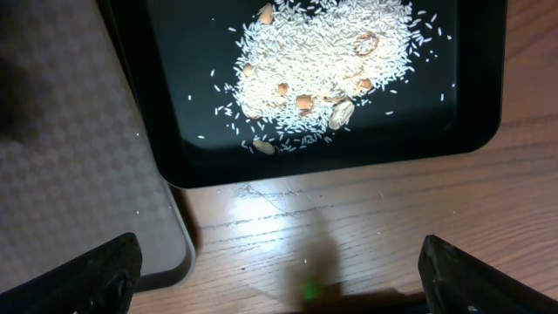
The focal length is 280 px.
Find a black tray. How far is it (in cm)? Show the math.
Position in the image: (472, 131)
Endpoints: (133, 94), (501, 94)
Size in the image = 501 - 133 = 368 px
Real size: about 27.7 cm
Depth = focal length * real size / size in the image = 280 * 27.7 / 368 = 21.1 cm
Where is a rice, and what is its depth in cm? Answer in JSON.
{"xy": [323, 71], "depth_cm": 23.9}
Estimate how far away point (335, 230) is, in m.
0.290
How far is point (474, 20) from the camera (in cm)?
21.2
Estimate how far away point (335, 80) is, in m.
0.240
